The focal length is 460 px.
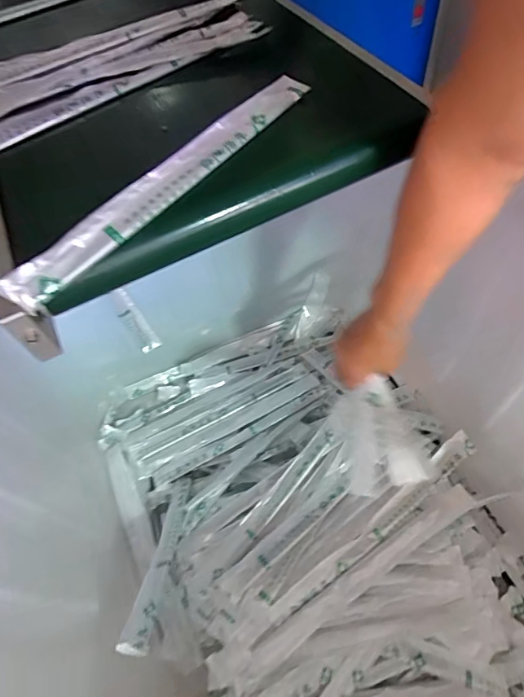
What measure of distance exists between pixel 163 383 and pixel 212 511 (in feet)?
0.79

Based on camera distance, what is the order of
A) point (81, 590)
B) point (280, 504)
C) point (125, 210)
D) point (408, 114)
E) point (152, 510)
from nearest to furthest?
1. point (125, 210)
2. point (408, 114)
3. point (81, 590)
4. point (280, 504)
5. point (152, 510)

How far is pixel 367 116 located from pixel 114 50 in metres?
0.26

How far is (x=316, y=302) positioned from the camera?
765 millimetres

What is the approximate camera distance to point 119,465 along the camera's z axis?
0.68m

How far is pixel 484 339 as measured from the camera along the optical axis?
1.637 feet

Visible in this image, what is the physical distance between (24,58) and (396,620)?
2.230 feet

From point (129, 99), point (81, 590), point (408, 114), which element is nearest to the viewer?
point (408, 114)

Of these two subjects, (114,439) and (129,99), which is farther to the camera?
(114,439)

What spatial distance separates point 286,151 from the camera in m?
0.34

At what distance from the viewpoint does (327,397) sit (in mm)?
679

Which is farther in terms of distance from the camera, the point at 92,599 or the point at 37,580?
the point at 92,599

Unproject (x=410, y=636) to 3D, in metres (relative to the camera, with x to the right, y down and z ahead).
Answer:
(0.151, 0.288, 0.483)

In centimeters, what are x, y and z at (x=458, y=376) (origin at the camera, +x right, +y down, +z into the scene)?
(25.2, 3.5, 57.5)

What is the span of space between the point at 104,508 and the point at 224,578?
0.615 ft

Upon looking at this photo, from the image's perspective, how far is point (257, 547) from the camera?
0.52 m

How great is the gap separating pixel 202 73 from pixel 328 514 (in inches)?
18.73

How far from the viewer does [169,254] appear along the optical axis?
0.33 m

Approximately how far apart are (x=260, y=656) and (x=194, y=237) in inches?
16.28

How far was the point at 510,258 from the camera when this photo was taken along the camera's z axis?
0.41 m

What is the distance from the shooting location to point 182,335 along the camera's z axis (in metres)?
0.71

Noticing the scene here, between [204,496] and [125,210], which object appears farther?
[204,496]

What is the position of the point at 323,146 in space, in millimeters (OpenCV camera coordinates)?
(49, -160, 344)
